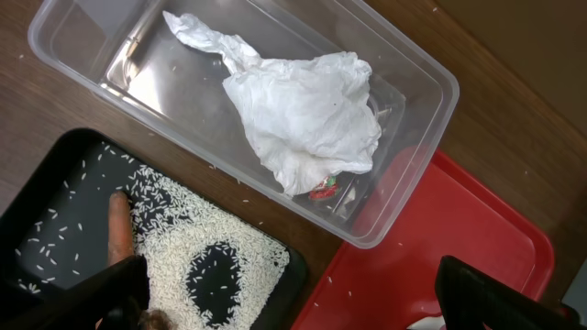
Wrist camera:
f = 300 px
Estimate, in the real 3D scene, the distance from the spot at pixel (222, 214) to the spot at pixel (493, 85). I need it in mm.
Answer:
407 millimetres
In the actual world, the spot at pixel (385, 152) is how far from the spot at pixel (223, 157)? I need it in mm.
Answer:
195 millimetres
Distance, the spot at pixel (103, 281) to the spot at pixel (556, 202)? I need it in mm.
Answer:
575 millimetres
